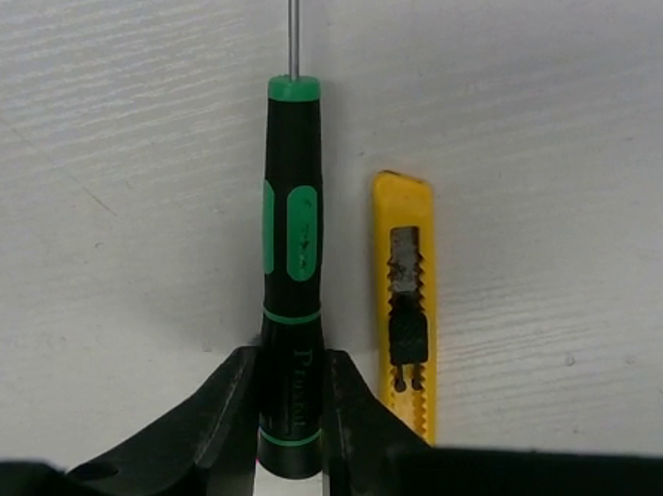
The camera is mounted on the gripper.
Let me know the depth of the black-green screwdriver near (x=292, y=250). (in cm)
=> 12.3cm
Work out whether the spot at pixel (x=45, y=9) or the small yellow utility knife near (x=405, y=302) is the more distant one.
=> The small yellow utility knife near (x=405, y=302)
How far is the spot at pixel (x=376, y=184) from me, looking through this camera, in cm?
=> 13.2cm
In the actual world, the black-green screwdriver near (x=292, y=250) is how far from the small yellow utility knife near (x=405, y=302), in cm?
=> 3.5cm
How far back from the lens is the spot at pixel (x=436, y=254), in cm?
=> 14.3cm
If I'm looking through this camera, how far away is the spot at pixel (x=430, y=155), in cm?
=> 13.2cm
